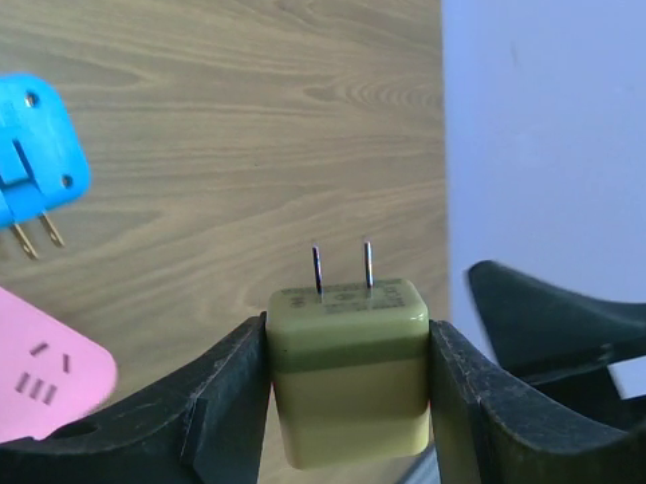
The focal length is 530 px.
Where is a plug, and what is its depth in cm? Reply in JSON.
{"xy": [11, 156], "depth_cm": 21.1}
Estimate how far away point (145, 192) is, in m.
0.284
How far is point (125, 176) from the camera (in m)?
0.273
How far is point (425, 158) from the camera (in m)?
0.595
